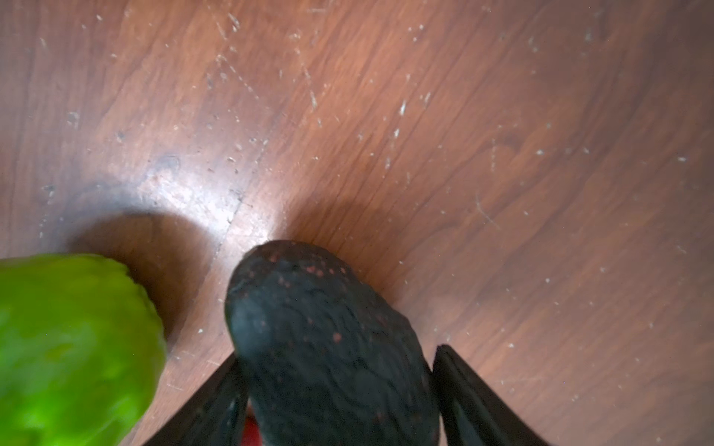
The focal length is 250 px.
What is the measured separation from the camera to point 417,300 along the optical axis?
119 millimetres

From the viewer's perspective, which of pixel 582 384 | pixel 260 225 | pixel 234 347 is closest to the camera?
pixel 234 347

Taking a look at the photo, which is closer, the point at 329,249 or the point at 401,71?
the point at 401,71

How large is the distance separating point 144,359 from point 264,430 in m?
0.05

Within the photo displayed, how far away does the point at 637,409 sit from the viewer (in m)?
0.14

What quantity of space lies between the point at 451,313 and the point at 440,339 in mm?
15

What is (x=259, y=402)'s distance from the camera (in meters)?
0.08

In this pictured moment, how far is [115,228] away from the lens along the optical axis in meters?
0.11

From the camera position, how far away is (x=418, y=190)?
102mm

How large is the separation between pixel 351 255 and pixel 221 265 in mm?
59

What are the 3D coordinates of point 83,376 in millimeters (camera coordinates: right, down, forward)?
(-80, 46, 78)

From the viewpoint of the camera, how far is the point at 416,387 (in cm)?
7.8

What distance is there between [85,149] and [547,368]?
233 millimetres

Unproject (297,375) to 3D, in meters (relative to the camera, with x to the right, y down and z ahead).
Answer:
(-0.013, 0.043, 0.073)

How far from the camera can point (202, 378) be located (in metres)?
0.14

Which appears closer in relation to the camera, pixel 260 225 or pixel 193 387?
pixel 260 225

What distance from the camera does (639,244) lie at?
10.9 centimetres

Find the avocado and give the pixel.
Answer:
(309,301)
